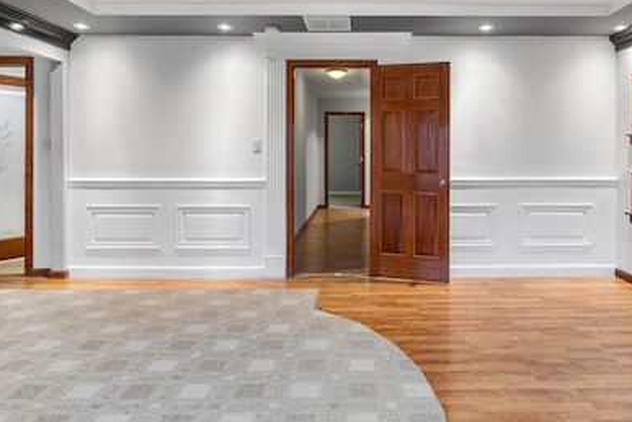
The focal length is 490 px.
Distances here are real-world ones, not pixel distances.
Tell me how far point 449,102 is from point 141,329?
323 cm

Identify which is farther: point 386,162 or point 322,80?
point 322,80

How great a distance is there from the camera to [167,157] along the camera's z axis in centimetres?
499

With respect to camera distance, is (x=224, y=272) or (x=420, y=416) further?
(x=224, y=272)

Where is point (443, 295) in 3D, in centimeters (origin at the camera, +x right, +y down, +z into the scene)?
(113, 73, 427)

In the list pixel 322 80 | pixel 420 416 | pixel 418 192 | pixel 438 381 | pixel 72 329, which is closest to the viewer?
pixel 420 416

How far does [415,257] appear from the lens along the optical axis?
4.71 metres

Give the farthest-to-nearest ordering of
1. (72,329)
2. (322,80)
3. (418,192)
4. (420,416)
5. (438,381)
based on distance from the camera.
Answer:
(322,80), (418,192), (72,329), (438,381), (420,416)

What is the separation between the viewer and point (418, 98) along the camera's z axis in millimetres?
4553

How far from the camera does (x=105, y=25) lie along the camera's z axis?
4508mm

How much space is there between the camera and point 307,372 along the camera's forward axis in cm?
251

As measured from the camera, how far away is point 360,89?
979 centimetres

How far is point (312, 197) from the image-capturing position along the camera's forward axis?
933cm

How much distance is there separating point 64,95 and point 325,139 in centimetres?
643

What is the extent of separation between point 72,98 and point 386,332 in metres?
3.82

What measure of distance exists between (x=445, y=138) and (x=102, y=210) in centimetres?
344

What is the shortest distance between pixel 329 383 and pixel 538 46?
12.8 feet

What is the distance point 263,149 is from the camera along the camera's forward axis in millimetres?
4899

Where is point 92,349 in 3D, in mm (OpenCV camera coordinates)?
(-1213, 746, 2883)

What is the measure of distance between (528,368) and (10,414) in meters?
2.51

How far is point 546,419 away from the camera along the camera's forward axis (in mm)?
2237

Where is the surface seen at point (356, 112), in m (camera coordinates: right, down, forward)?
(0.91, -2.17, 10.45)

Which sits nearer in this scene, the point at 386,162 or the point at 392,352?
the point at 392,352
